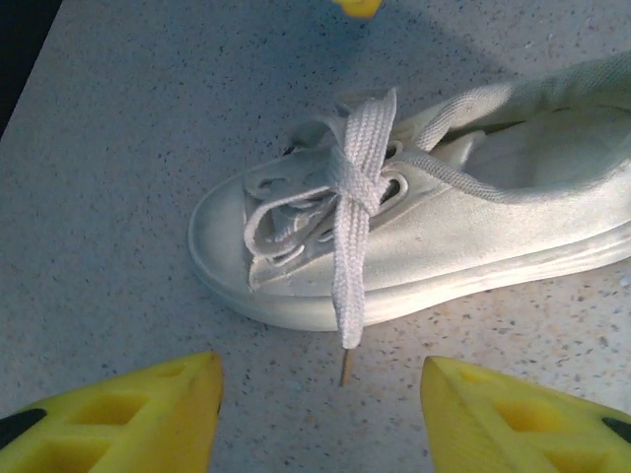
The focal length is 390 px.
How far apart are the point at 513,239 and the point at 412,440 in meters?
0.114

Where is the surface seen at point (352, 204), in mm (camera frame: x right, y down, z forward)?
(13, -11, 139)

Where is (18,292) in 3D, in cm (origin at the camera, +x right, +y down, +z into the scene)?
(-26.6, 5.0, 34.0)

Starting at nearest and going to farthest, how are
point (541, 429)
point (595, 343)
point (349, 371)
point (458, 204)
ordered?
point (541, 429) → point (458, 204) → point (595, 343) → point (349, 371)

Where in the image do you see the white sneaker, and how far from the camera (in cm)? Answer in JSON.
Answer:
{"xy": [444, 227], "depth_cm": 14.7}

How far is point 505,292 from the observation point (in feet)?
0.643

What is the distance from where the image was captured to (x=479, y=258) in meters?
0.158

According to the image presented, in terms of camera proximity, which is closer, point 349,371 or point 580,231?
point 580,231

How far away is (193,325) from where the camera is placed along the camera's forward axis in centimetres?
26.0

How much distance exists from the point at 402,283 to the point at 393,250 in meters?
0.018

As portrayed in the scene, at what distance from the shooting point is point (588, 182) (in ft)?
0.425

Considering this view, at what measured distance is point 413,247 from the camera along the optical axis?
16.3 centimetres

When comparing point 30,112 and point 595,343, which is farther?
point 30,112

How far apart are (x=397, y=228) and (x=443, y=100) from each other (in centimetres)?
12.9

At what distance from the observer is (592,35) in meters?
0.218

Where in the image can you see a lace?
(350,256)

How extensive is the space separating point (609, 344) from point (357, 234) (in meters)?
0.133

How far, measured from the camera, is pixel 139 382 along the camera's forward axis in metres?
0.074

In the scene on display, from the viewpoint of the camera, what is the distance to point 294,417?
217mm
